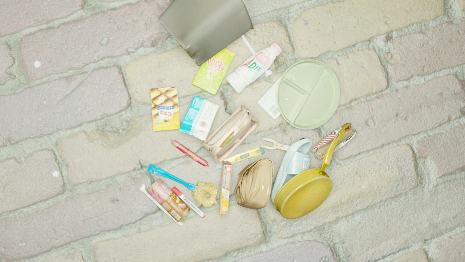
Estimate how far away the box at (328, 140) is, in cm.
111.8
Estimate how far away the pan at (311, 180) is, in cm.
104.0
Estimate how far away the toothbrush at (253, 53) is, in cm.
111.9
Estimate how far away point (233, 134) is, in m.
0.956
